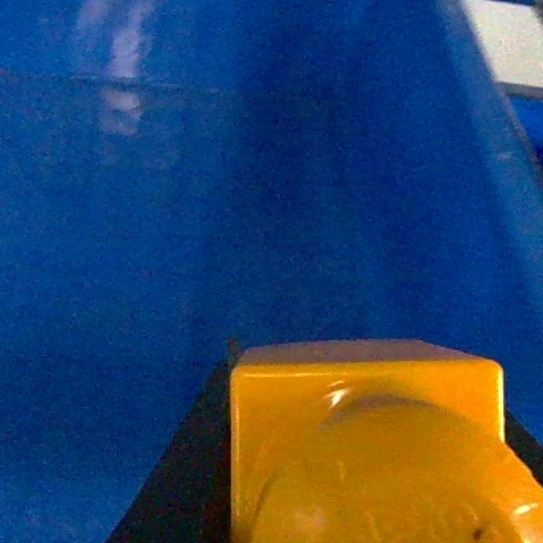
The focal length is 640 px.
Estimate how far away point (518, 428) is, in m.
0.075
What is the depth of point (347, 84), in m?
0.502
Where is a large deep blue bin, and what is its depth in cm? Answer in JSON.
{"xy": [155, 247], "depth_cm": 42.7}
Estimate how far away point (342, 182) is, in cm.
48.3
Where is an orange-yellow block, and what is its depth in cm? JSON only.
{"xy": [383, 485], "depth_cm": 6.0}
